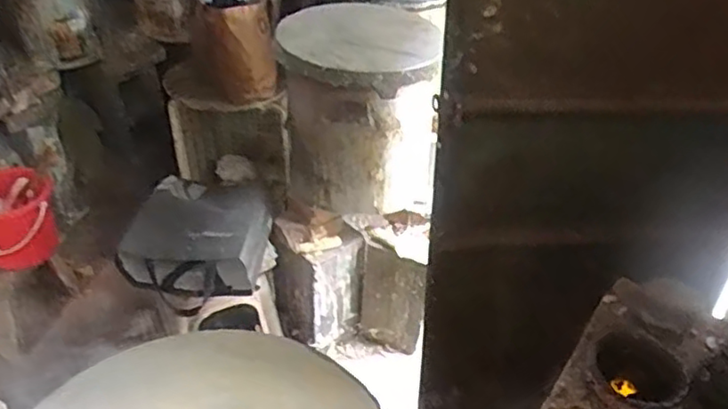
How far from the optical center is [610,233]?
48.22 inches

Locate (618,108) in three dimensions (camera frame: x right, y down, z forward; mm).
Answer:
(442, -165, 1106)

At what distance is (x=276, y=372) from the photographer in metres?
0.74

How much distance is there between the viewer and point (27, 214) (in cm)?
186.1

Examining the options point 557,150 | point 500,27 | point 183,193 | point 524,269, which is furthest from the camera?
point 183,193

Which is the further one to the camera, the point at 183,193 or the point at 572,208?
the point at 183,193

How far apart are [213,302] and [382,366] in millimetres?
640

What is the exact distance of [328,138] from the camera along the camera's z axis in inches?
65.53

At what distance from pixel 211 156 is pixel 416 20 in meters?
0.99

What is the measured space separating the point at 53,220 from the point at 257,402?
1410mm

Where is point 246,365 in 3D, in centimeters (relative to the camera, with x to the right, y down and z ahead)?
(-13.0, 18.5, 74.1)

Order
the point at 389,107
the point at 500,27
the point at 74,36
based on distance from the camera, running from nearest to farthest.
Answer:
the point at 500,27 < the point at 389,107 < the point at 74,36

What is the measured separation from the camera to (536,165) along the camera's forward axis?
1163 millimetres

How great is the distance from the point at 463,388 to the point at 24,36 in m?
1.85

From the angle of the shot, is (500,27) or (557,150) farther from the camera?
(557,150)

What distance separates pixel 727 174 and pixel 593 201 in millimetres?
255

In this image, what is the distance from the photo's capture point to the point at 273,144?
93.28 inches

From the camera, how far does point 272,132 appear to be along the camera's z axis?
2315mm

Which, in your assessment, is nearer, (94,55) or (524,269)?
(524,269)

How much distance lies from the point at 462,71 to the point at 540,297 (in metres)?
0.53

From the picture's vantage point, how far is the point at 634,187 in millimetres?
1180

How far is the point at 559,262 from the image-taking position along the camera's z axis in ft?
4.18

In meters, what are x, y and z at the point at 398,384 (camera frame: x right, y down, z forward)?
(0.119, 0.610, 2.147)
